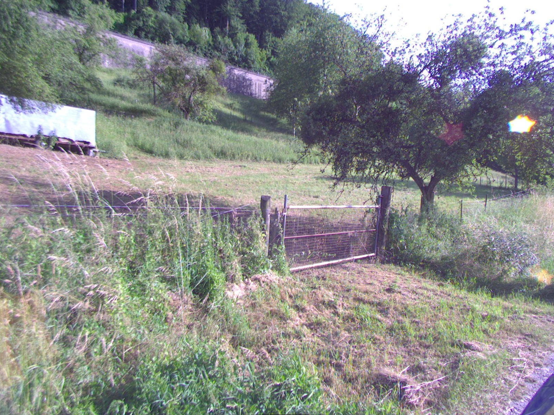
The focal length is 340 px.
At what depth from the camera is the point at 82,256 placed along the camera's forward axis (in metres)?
3.43

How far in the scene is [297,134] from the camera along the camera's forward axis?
11882 millimetres

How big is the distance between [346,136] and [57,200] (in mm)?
9633

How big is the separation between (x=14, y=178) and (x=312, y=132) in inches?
387

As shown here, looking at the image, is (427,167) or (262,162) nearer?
(427,167)

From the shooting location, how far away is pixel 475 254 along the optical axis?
303 inches

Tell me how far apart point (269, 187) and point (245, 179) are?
7.24 feet

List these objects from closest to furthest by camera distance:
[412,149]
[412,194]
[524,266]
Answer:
[524,266]
[412,149]
[412,194]

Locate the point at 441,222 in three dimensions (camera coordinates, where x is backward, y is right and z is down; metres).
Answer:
(-9.86, 4.81, 0.42)

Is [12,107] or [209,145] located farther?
[209,145]

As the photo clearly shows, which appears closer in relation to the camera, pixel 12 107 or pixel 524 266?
pixel 524 266

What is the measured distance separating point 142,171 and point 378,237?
14320 mm

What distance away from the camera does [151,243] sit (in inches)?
170

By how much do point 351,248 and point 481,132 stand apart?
4.74 m

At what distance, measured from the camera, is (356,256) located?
7254mm

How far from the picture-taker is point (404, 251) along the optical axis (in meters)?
7.89

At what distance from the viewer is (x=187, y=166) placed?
22.1 meters

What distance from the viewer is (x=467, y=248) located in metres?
8.29

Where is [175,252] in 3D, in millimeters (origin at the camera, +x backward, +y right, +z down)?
(-4531, -1316, 569)

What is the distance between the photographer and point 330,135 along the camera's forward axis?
1133 cm

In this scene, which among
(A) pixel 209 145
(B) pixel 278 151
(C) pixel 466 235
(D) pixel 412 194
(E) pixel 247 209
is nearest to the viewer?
(C) pixel 466 235

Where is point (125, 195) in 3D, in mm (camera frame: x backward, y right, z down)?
(-12441, -5391, -410)

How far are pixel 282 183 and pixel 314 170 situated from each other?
803cm
